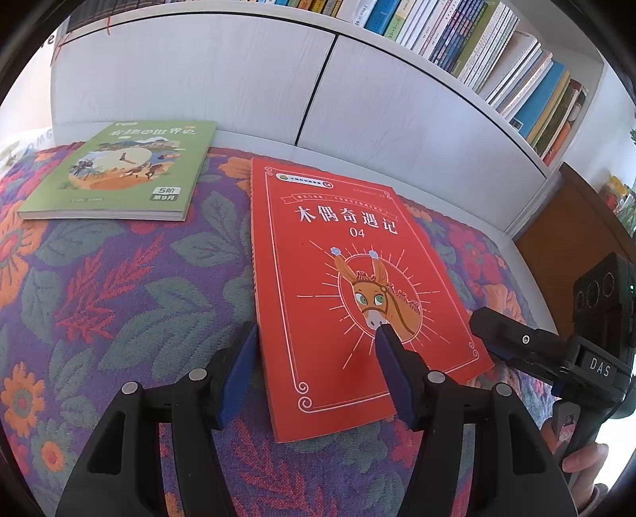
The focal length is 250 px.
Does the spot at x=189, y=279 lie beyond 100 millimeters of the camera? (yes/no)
yes

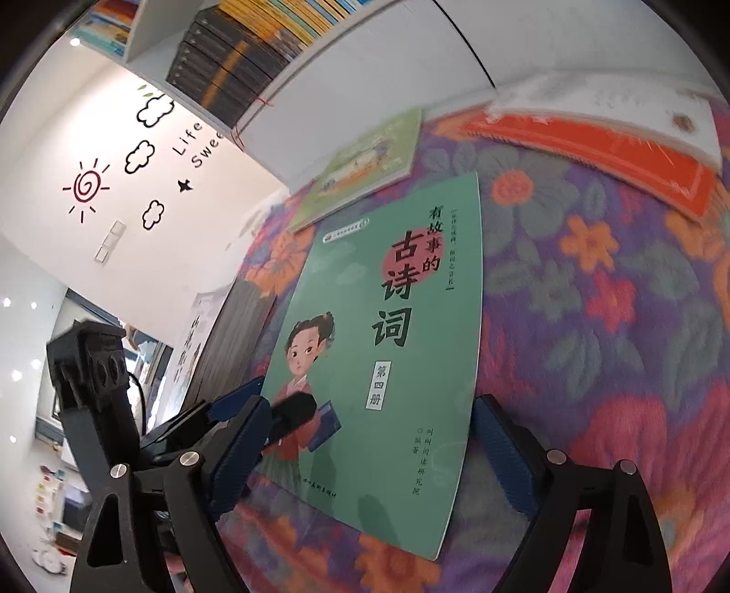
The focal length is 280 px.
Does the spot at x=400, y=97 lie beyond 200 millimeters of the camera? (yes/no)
yes

